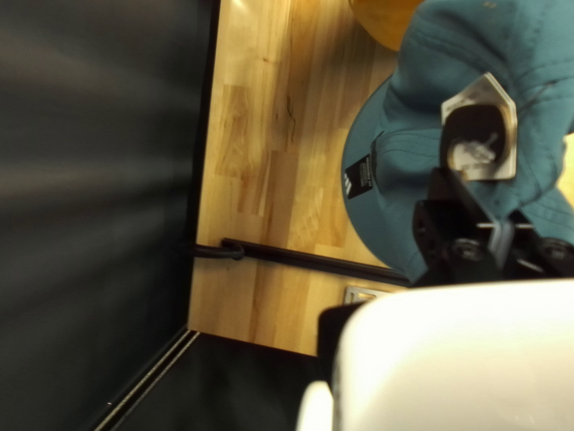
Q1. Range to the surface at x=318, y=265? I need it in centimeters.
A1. 68.1 cm

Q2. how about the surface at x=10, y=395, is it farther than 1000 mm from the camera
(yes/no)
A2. no

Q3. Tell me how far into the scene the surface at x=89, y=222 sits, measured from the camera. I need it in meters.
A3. 0.591 m

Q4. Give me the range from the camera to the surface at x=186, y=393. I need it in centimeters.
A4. 93.6 cm

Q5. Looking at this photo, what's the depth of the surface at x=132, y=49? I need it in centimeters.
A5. 57.2 cm

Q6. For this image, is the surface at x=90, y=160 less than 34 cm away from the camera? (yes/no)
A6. no

